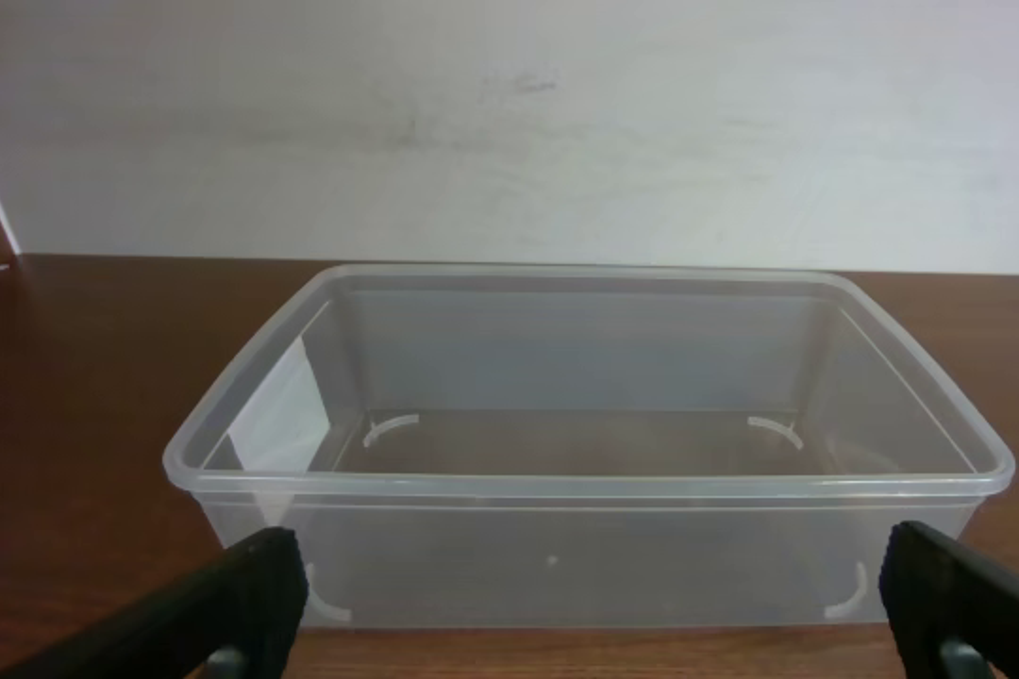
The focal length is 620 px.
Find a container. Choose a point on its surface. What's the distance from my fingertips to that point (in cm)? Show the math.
Where the fingertips would meet: at (592, 558), depth: about 9.5 cm
Container: at (555, 446), depth: about 38.5 cm
Forward = object depth - fingertip depth = 38.5 - 9.5 = 29.0 cm
Right of the fingertips: about -2.6 cm
Down from the fingertips: about 3.2 cm
Straight-line distance = sqrt(forward^2 + right^2 + down^2) = sqrt(29.0^2 + (-2.6)^2 + 3.2^2) = 29.3 cm
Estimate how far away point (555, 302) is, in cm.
37.4
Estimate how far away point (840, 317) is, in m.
0.366
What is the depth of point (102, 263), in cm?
61.4
